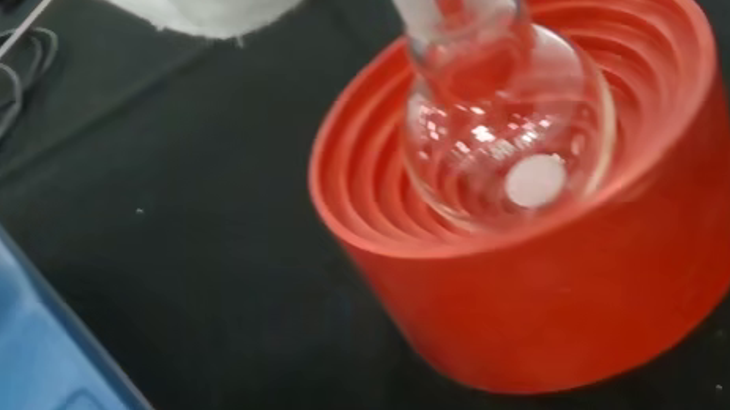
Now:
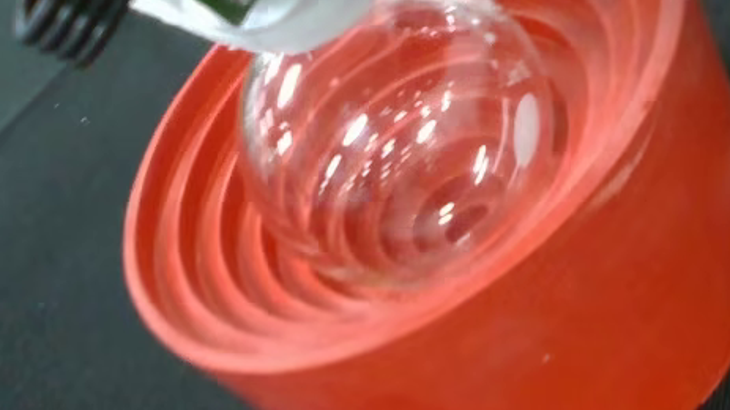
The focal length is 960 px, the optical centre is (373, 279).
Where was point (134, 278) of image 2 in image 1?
[315, 183]
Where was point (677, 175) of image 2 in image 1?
[674, 197]
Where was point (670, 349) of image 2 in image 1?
[647, 307]
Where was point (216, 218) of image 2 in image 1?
[372, 159]
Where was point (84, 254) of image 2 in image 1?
[247, 164]
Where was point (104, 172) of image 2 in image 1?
[272, 105]
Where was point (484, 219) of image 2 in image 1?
[550, 199]
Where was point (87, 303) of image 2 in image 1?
[245, 200]
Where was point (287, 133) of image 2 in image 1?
[436, 114]
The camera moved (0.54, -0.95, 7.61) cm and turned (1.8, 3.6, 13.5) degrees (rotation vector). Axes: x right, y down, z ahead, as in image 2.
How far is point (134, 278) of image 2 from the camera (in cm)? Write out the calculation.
In image 1: (315, 183)
Lens distortion: small
Without the rotation = (315, 183) rotated by (-1.8, -3.6, -13.5) degrees = (238, 236)
Shift in x = 238 - 134 = 104 px
Pixels from centre = 238 - 373 = -135 px
Depth = (focal length * move right - pixels from centre * move ahead) / shift = (960 * 0.54 - (-135) * 7.61) / 104 = (518.4 - (-1027.35)) / 104 = 1545.75 / 104 = 14.9 cm
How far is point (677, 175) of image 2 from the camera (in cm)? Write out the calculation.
In image 1: (674, 197)
Lens distortion: small
Without the rotation = (674, 197) rotated by (-1.8, -3.6, -13.5) degrees = (585, 169)
Shift in x = 585 - 677 = -92 px
Pixels from centre = 585 - 373 = 212 px
Depth = (focal length * move right - pixels from centre * move ahead) / shift = (960 * 0.54 - 212 * 7.61) / (-92) = (518.4 - 1613.32) / (-92) = -1094.92 / (-92) = 11.9 cm
